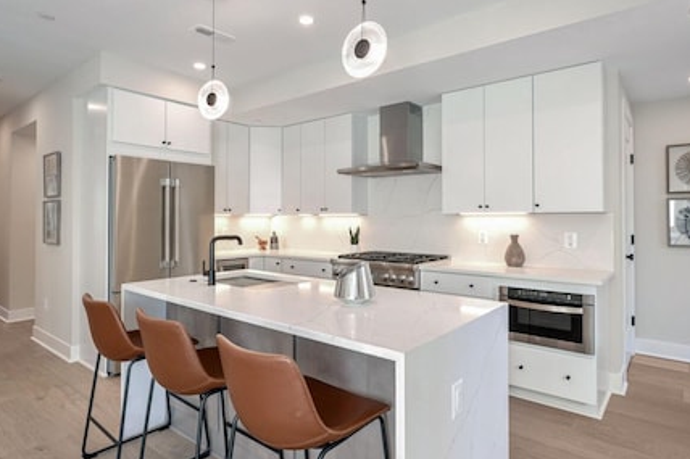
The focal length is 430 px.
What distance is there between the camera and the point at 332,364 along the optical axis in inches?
75.9

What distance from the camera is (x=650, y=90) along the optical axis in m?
3.75

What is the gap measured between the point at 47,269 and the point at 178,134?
6.67ft

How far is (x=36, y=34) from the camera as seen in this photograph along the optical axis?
334 cm

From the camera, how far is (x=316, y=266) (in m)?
4.69

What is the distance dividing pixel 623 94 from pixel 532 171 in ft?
3.45

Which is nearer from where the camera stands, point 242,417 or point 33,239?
point 242,417

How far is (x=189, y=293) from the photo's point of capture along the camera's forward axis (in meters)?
2.28

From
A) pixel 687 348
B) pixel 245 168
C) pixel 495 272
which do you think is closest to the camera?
pixel 495 272

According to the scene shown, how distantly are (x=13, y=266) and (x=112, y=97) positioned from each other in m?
3.33

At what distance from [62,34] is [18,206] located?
3299 millimetres

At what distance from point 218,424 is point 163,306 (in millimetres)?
808

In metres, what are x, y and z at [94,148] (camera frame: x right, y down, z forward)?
(-2.31, -0.75, 4.03)

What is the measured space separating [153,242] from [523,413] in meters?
3.42

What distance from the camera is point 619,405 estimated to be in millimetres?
3155

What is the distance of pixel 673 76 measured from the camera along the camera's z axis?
336 centimetres

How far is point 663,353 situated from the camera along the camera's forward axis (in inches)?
164

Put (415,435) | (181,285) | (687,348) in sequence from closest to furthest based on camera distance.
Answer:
1. (415,435)
2. (181,285)
3. (687,348)

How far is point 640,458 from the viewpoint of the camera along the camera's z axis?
2475 millimetres

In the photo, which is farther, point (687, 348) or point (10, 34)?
point (687, 348)

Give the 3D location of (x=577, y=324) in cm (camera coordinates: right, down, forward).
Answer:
(159, 64, 296)

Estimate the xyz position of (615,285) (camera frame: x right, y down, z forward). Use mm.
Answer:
(2088, 429, 3336)
